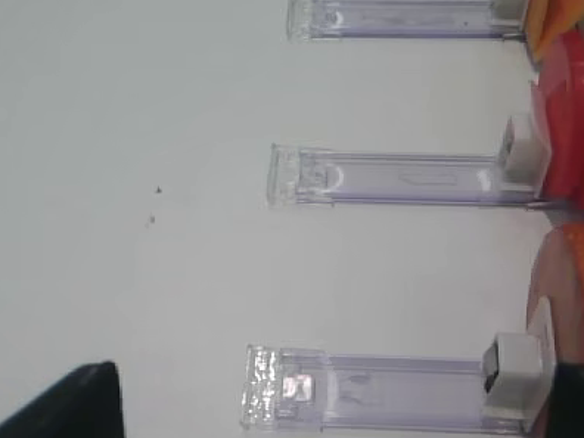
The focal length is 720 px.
Operator: Which is closer to the camera if you compare the spot at pixel x=70, y=77 and the spot at pixel x=142, y=344? Answer in a sentence.
Robot: The spot at pixel x=142, y=344 is nearer the lens.
Operator: Which is closer to the camera if you compare the spot at pixel x=201, y=102 and the spot at pixel x=236, y=348? Answer in a sentence.
Robot: The spot at pixel x=236, y=348 is nearer the lens.
Operator: How much distance separates the camera from the spot at pixel x=385, y=210? Tell me briefly.
Robot: 39.2 centimeters, roughly.
Operator: If I'm looking through this camera, how far away is the spot at pixel x=334, y=121? Tell me briefly.
Robot: Around 43.3 centimeters.
Operator: Find the distance between the spot at pixel x=71, y=288 and the camera. Answer in a sentence.
Robot: It's 38.0 centimeters away.
Operator: Work out how far the spot at pixel x=236, y=348 is from the spot at pixel x=385, y=210. Tell me briefly.
Robot: About 11.1 centimeters.
